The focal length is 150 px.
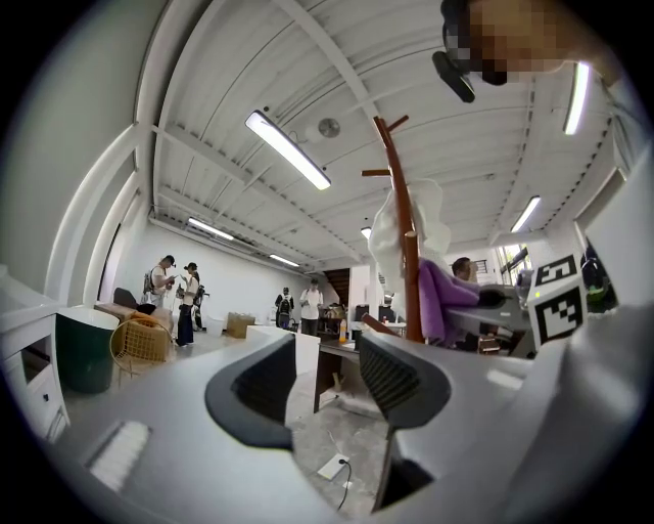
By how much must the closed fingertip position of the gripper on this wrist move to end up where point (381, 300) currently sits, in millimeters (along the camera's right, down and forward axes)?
(1711, 1277, 4771)

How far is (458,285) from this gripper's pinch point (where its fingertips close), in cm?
20.6

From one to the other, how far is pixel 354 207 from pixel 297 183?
3.469 feet

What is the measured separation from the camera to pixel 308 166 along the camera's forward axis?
5.030 feet

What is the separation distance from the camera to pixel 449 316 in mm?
186

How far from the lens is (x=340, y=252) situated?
15.422 ft

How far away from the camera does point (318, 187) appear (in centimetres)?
183.0

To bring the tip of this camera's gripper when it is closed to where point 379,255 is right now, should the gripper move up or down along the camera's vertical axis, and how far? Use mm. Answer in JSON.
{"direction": "up", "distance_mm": 64}

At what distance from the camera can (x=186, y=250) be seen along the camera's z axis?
130.89 inches

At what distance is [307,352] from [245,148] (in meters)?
3.15

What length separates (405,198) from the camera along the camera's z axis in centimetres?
29.6

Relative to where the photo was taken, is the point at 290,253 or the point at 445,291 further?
the point at 290,253

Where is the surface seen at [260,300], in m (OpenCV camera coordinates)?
(-2.415, 1.385, 4.966)

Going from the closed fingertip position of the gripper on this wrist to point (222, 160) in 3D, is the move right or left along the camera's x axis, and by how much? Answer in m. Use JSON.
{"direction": "left", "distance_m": 1.484}

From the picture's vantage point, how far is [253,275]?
493.5 cm

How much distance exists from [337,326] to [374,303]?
153.7 centimetres

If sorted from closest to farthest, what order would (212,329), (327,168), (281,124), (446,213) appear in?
(281,124)
(327,168)
(446,213)
(212,329)

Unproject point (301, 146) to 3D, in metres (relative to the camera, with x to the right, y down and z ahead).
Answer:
(-0.337, -1.372, 1.598)

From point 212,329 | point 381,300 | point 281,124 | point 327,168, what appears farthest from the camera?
point 381,300

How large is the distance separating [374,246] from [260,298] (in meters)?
5.46

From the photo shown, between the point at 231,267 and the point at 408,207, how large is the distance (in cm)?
522.1

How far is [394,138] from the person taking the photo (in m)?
1.39

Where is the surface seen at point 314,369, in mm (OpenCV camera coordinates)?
(-267, 1869, 2292)

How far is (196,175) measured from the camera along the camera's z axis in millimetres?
1936

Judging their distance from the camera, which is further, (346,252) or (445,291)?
(346,252)

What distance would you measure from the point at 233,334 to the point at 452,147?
230.39 inches

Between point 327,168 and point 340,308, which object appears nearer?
point 327,168
